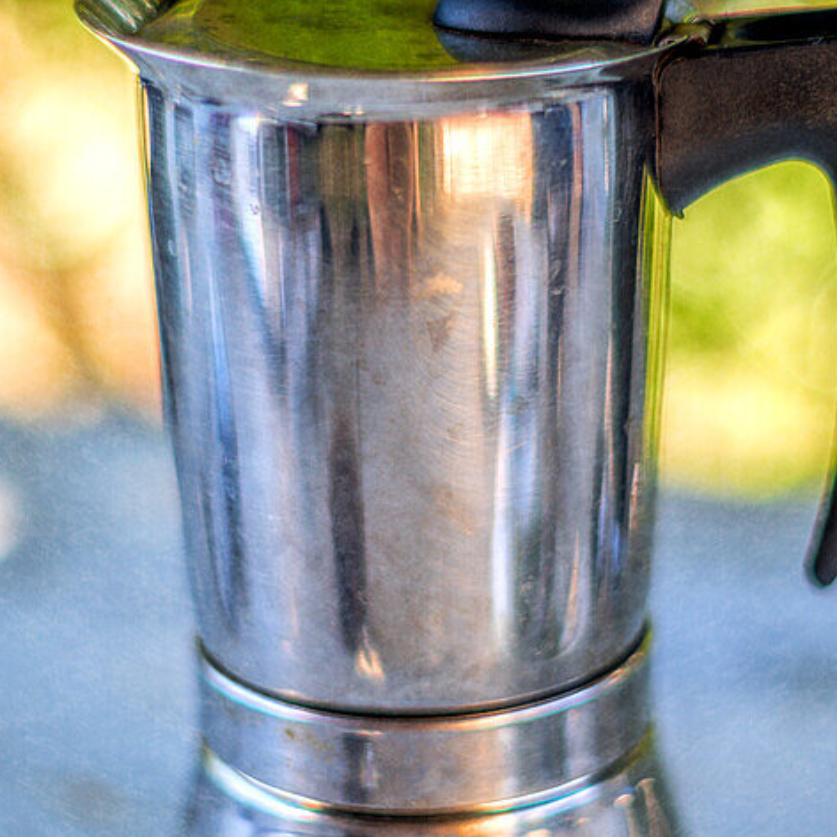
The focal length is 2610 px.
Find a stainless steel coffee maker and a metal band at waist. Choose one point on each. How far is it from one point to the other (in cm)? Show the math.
Stainless steel coffee maker: at (460, 547), depth ≈ 40.9 cm
Metal band at waist: at (428, 743), depth ≈ 41.8 cm
Gap across the image ≈ 3.3 cm
Depth gap = 41.8 - 40.9 = 0.9 cm
Distance = sqrt(gap across the image^2 + depth gap^2) = sqrt(3.3^2 + 0.9^2) = 3.4 cm
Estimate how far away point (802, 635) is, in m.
0.625
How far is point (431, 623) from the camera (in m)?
0.413
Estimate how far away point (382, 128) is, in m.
0.386
